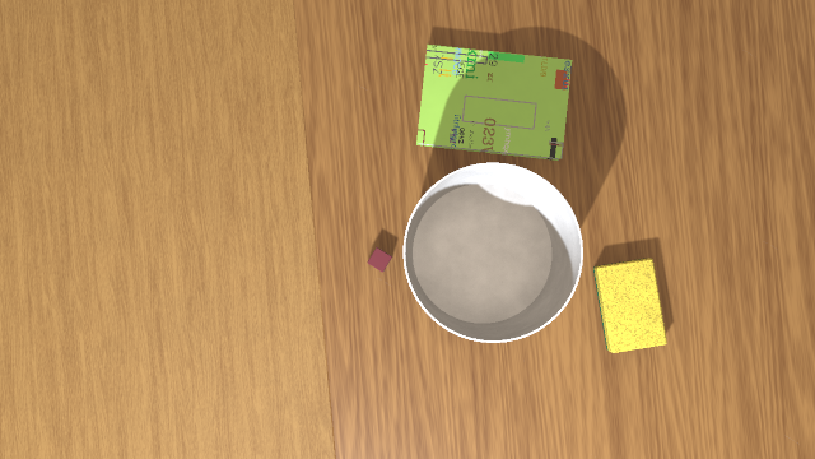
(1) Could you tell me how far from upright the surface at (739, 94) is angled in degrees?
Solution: 90 deg.
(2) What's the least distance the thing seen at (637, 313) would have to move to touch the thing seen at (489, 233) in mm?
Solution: 46 millimetres.
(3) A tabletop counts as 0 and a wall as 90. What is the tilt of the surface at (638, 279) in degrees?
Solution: 0 deg.
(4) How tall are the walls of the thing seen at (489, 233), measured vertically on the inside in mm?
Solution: 136 millimetres.
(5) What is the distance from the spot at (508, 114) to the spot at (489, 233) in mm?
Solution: 147 millimetres.
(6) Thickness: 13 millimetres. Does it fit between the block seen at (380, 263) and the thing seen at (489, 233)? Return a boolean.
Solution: True
